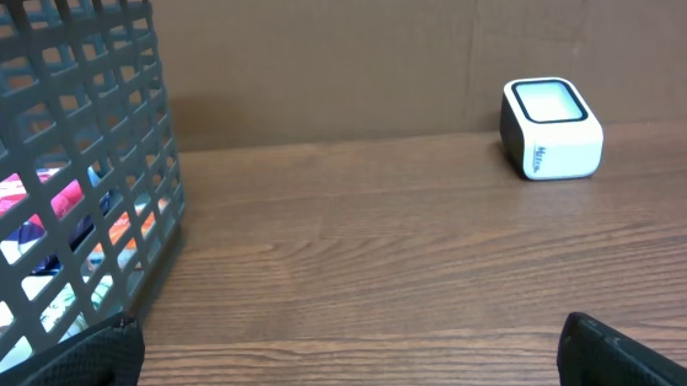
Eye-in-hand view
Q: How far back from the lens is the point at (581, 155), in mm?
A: 457 mm.
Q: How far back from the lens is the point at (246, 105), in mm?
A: 623 mm.
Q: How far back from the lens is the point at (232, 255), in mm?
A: 402 mm.
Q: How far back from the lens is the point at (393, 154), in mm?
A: 577 mm.
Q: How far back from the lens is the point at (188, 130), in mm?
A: 649 mm.
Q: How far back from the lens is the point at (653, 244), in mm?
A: 366 mm.
